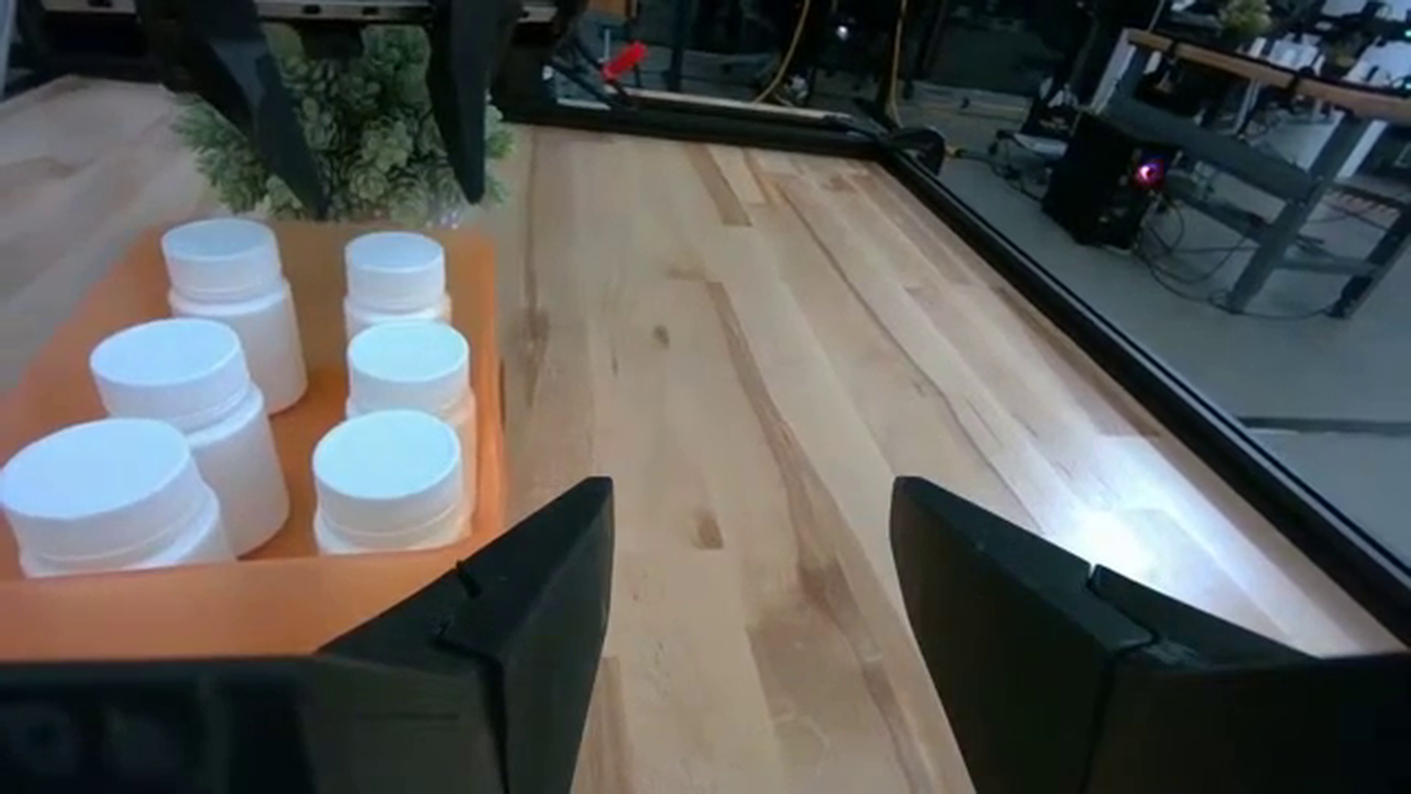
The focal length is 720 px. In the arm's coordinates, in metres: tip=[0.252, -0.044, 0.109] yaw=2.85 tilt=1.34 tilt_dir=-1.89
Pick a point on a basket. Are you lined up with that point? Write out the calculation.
Basket: at (265, 587)
Spot straight below the gripper: below the image
Error right in the image ≈ -0.102 m
Error up in the image ≈ 0.029 m
Image right, in the arm's axes = (cos(yaw), sin(yaw)) = (cos(2.85), sin(2.85)) = (-0.958, 0.287)
Image up, in the arm's axes = (-sin(yaw), cos(yaw)) = (-0.287, -0.958)
Move = error right × image right + error up × image up = -0.102 × (-0.958, 0.287) + 0.029 × (-0.287, -0.958) = (0.089, -0.057) m
New position = tip + move = (0.252, -0.044) + (0.089, -0.057) = (0.341, -0.101) m
Length of the move = √(0.089² + (-0.057)²) = 0.106 m
Lined up (within 0.02 m)? 0.106 ≥ 0.02, so no
